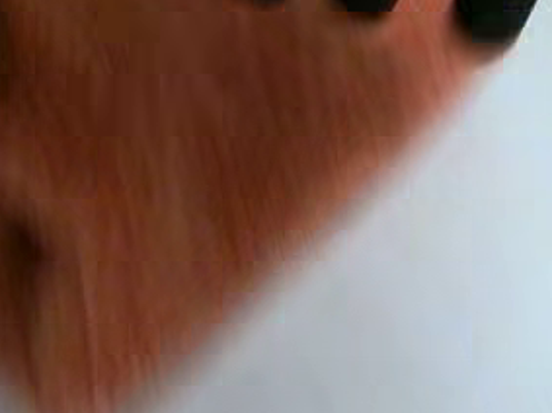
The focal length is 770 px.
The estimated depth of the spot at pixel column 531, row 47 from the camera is 0.33 m.
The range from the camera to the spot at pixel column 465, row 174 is 0.24 m.
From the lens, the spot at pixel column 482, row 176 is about 0.25 m away.
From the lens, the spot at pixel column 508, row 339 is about 0.22 m away.
